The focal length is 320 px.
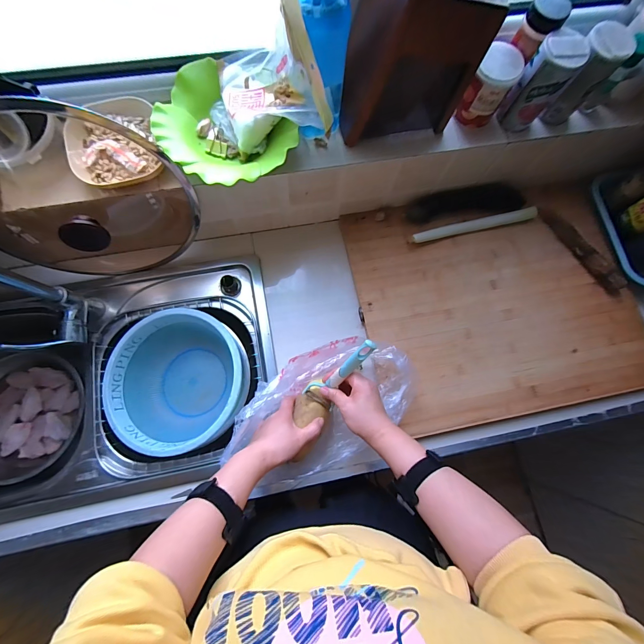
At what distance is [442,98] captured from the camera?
0.497m

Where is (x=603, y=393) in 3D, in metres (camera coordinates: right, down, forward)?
(0.532, 0.135, 0.603)

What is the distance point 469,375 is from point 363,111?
0.485 meters

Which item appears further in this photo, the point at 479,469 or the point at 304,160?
the point at 479,469

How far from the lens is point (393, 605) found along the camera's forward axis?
222 millimetres

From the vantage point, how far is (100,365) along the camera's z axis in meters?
0.597

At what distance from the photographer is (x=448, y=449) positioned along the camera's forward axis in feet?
1.926

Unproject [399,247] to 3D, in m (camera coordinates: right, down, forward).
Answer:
(0.158, -0.153, 0.653)

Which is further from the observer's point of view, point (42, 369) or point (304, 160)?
point (42, 369)

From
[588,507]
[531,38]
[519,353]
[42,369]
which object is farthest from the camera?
[588,507]

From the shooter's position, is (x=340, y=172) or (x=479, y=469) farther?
(x=479, y=469)

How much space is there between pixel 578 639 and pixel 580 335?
0.551 m

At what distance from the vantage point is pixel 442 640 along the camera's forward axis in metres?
0.199

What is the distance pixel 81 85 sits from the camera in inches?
18.53

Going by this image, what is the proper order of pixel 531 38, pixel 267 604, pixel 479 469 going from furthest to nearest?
pixel 479 469 → pixel 531 38 → pixel 267 604

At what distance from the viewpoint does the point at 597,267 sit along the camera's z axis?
25.16 inches

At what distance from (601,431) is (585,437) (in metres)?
0.051

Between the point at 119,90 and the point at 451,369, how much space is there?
71.8cm

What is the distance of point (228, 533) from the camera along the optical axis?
36.2 cm

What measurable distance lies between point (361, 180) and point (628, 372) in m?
0.629

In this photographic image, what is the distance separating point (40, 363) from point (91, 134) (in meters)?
0.501

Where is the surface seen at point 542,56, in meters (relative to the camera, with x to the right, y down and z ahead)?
(0.317, -0.381, 0.459)

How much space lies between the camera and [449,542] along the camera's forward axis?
359 mm
